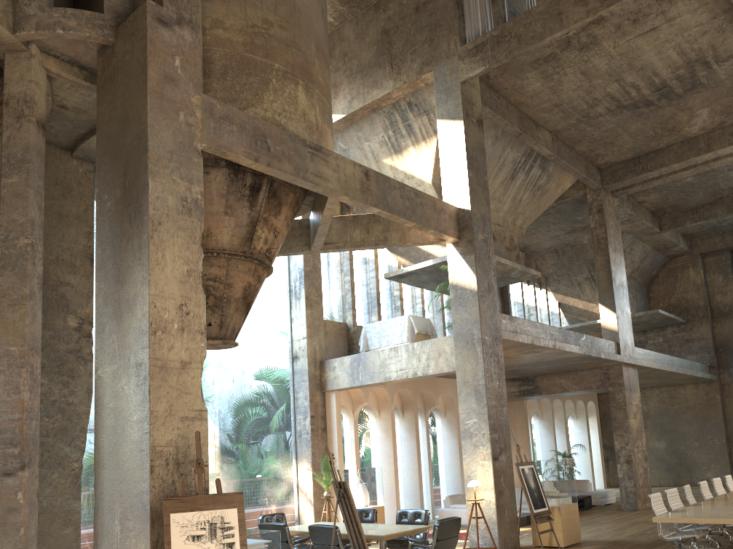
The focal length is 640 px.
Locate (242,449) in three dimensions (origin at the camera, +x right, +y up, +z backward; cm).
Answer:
(-994, -1394, -4996)

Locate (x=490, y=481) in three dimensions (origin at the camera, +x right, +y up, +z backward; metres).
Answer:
(2.17, -3.61, -10.81)

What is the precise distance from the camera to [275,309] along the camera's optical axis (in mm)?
61449

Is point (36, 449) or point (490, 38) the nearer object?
point (36, 449)

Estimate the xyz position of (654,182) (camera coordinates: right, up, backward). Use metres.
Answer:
(7.94, 2.50, -18.13)

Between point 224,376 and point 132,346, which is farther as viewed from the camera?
point 224,376

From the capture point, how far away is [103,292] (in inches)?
262

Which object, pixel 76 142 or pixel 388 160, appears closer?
pixel 76 142

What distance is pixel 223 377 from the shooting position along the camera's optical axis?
2133 inches

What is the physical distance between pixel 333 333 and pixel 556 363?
5757 mm

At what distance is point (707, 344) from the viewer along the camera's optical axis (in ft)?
78.4

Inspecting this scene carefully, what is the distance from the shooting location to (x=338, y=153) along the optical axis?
15853mm

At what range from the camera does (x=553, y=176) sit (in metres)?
17.7

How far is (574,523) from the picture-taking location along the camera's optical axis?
36.4ft

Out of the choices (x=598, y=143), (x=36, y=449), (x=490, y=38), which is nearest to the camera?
(x=36, y=449)

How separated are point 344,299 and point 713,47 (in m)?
9.36

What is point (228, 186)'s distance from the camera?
9.45m

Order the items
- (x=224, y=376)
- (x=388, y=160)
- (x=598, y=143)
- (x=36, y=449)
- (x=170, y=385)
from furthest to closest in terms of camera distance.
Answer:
(x=224, y=376) → (x=598, y=143) → (x=388, y=160) → (x=36, y=449) → (x=170, y=385)

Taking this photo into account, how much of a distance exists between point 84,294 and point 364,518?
228 inches

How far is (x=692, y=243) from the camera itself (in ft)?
82.2

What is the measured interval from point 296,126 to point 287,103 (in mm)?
339

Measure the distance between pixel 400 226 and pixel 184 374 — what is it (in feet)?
22.6

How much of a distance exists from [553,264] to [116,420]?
2023cm
